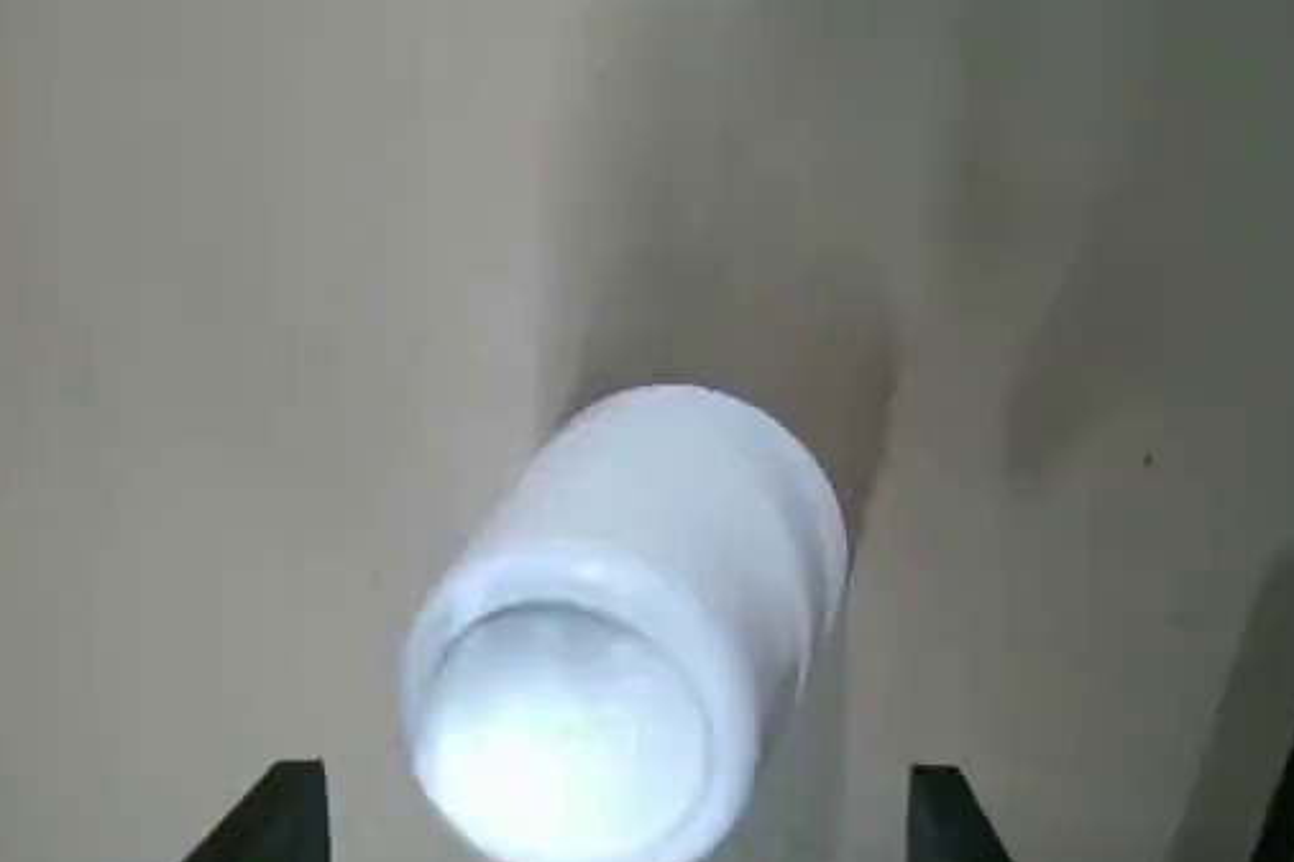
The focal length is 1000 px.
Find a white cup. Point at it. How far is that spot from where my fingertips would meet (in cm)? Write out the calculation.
Where the fingertips would meet: at (624, 784), depth: about 15.6 cm
White cup: at (625, 630), depth: about 13.5 cm
Ahead = object depth - fingertip depth = 13.5 - 15.6 = -2.1 cm
Right of the fingertips: about 0.1 cm
Down from the fingertips: about -2.8 cm
Straight-line distance = sqrt(ahead^2 + right^2 + down^2) = sqrt((-2.1)^2 + 0.1^2 + (-2.8)^2) = 3.5 cm
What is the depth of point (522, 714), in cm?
14.2
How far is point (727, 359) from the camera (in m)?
0.210
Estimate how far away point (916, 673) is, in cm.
21.8
